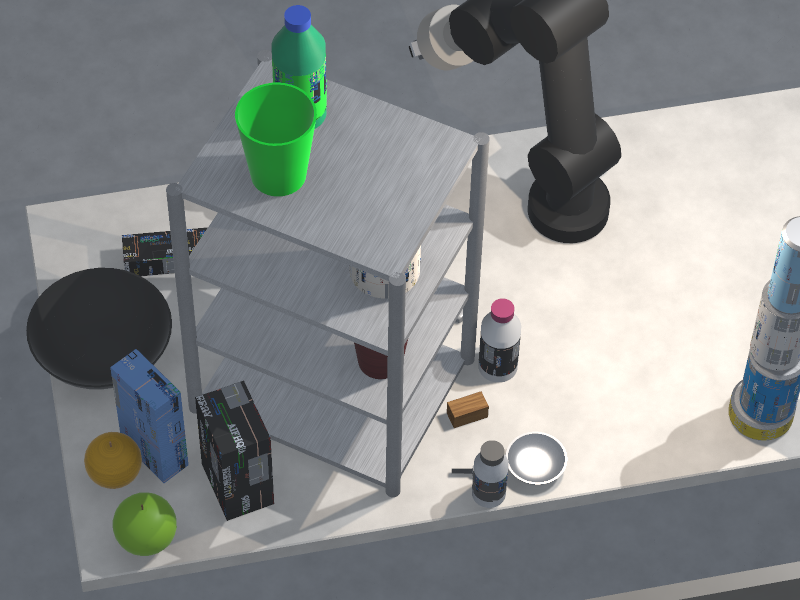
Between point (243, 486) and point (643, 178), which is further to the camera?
point (643, 178)

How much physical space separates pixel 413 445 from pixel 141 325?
405mm

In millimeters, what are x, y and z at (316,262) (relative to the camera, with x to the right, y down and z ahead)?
(-100, -45, 2973)

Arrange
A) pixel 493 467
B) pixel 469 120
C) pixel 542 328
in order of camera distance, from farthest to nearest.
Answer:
pixel 469 120 > pixel 542 328 > pixel 493 467

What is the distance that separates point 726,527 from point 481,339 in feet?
3.489

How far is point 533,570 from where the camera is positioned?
406.3 centimetres

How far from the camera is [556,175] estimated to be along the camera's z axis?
3.284m

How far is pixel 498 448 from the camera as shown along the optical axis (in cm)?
307.3

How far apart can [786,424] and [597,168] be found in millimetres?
423

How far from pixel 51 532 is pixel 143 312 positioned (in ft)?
3.014

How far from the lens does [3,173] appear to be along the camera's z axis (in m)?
4.523

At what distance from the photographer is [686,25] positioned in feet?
15.591

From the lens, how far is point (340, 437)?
318.8 cm

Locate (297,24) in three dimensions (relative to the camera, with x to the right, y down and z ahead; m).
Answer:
(-0.115, -0.308, 2.764)

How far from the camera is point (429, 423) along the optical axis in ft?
10.518

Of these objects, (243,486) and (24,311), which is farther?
(24,311)

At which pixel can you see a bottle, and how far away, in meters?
(301, 57), 2.792 meters

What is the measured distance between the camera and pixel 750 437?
3202mm
